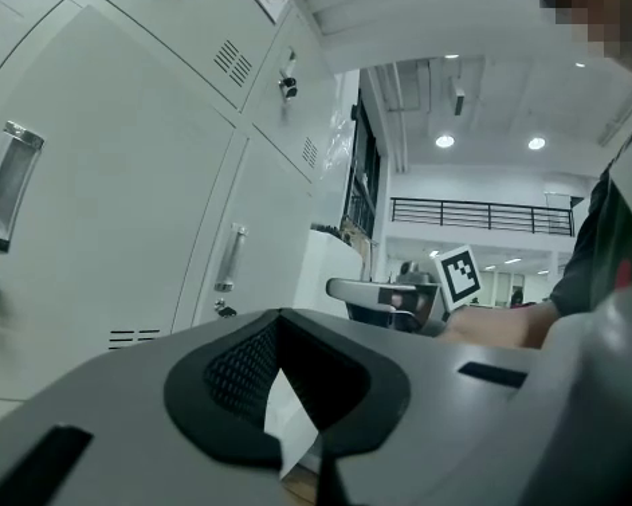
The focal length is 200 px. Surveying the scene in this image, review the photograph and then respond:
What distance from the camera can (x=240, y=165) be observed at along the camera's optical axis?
0.292 m

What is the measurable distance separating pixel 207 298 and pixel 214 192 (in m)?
0.164

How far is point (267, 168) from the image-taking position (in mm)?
353

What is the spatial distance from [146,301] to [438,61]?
17.603ft

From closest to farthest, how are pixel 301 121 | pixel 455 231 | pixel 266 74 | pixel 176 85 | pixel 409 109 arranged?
1. pixel 176 85
2. pixel 266 74
3. pixel 301 121
4. pixel 409 109
5. pixel 455 231

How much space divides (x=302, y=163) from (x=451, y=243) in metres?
6.611

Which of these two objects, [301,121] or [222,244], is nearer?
[222,244]

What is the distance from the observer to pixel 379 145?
512.2 cm

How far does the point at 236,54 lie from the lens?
21.9 cm

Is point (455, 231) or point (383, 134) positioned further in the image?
point (455, 231)

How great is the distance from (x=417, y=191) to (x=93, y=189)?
7.039 meters

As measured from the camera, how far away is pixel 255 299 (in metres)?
0.395

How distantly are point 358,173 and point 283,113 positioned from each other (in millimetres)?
3423

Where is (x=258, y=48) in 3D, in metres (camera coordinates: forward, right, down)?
(0.253, -0.090, -0.381)

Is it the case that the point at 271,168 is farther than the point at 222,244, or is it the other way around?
the point at 271,168

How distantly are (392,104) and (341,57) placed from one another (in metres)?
3.812

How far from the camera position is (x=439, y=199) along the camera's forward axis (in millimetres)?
5767

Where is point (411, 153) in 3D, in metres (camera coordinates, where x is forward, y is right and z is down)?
(5.791, 3.111, -2.961)

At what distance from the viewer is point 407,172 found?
6.173 metres

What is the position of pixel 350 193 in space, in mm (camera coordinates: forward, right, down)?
(3184, 578, -926)

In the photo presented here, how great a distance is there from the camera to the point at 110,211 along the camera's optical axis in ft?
0.455

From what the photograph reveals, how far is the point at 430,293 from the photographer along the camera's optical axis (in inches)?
9.23

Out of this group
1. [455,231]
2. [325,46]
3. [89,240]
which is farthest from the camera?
[455,231]
